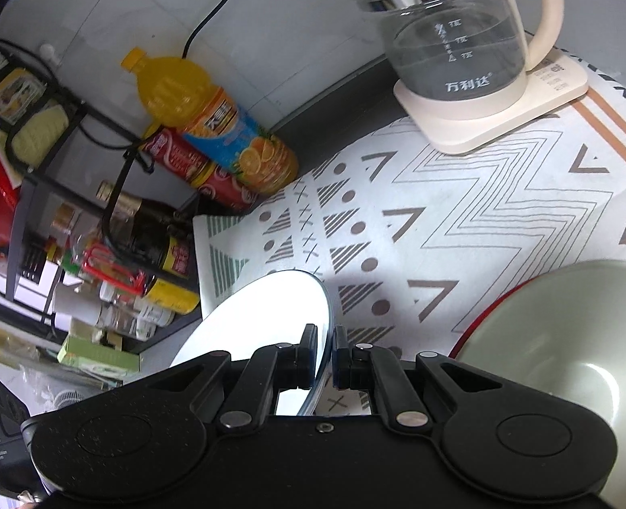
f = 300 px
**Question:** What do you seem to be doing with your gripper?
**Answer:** Handling a white plate

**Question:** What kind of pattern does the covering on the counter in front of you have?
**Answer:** Geometric triangles, dots and zigzag lines

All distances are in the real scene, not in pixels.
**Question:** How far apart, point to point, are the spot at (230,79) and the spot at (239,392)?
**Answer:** 0.399 m

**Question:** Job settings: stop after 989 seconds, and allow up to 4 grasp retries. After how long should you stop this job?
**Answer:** 989 seconds

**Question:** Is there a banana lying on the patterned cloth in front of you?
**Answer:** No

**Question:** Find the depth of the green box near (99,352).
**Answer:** 0.437 m

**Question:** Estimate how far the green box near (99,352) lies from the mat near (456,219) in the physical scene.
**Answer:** 0.602 m

